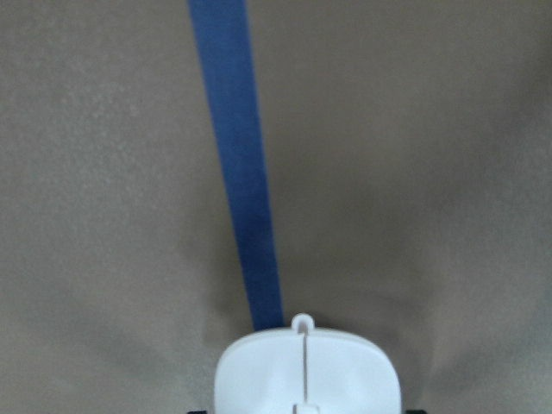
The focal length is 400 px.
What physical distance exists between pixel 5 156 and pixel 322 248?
0.257 ft

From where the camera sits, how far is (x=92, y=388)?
162 millimetres

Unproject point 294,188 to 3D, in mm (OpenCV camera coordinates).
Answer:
(4, -5, 92)

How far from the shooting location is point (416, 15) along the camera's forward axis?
0.222 feet

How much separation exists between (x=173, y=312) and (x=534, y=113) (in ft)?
0.355

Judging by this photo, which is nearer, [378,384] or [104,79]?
[104,79]

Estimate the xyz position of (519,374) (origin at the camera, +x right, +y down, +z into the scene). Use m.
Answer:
(0.084, 0.057, 0.137)

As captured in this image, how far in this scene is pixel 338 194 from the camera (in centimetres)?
9.2

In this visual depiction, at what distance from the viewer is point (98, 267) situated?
0.114 metres

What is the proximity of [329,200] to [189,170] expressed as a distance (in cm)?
3.3

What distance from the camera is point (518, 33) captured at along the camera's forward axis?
0.225ft

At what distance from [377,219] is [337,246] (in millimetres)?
13

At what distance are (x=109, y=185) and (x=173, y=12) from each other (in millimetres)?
44

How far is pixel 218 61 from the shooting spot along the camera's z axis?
0.246 feet

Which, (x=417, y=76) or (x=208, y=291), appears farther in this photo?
(x=208, y=291)

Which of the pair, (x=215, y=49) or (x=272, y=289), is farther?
(x=272, y=289)

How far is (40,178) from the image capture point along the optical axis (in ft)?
0.311

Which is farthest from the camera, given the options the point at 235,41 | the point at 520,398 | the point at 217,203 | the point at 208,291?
the point at 520,398

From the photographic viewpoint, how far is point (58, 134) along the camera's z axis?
0.285ft

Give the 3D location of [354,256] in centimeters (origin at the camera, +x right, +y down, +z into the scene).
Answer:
(2.1, 1.3, 10.5)

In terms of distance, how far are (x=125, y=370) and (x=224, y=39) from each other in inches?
5.12

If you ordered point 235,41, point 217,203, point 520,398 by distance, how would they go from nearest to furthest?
point 235,41 < point 217,203 < point 520,398

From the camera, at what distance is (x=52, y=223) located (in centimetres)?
10.4
